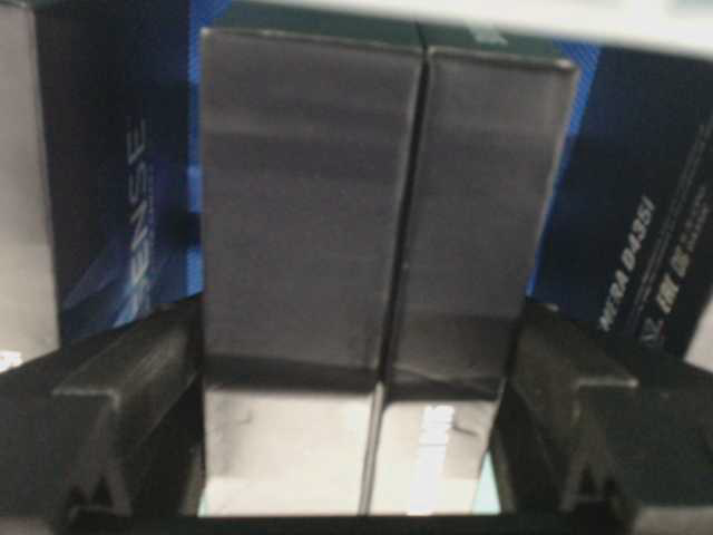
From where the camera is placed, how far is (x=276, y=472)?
0.14m

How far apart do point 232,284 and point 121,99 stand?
0.05m

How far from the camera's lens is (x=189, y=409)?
0.441ft

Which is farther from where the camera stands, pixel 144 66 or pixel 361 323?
pixel 144 66

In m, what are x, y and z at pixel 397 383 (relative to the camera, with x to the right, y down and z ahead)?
(0.008, 0.019, 0.127)

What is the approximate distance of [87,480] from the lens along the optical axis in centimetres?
9.2

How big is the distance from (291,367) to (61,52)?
62mm

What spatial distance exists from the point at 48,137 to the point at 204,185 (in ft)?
0.08

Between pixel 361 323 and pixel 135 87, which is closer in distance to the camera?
pixel 361 323

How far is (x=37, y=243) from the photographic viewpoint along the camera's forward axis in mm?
117

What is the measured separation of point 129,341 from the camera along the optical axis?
0.12m

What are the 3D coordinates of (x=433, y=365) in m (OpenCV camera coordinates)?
(0.014, 0.015, 0.125)

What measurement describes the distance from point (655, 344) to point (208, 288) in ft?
0.26

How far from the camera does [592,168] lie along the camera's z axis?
0.18 metres

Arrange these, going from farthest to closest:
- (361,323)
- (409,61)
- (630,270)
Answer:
(630,270)
(361,323)
(409,61)

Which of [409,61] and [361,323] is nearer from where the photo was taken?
[409,61]

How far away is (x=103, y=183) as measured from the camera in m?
0.14

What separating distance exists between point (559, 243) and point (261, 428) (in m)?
0.11

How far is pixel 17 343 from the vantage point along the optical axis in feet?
0.41

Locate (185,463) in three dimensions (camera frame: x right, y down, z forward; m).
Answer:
(-0.031, 0.034, 0.133)

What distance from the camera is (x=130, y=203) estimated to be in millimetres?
155

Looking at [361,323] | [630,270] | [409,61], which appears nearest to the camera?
[409,61]
